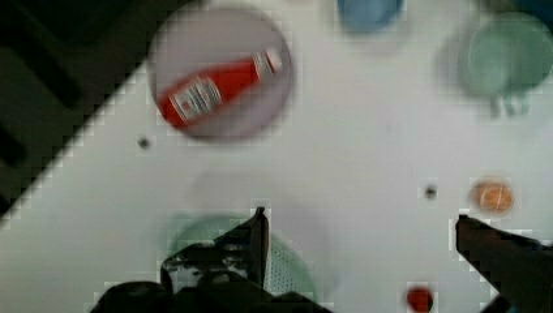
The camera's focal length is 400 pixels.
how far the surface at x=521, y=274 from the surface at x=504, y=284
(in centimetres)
1.1 centimetres
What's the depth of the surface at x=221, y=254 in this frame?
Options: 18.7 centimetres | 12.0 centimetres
12.0 centimetres
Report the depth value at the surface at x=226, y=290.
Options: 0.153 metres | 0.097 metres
0.097 metres
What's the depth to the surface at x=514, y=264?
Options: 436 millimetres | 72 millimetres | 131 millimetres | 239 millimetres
131 millimetres
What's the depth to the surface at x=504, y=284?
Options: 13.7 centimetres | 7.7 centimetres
13.7 centimetres
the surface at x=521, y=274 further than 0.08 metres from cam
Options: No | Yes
Yes
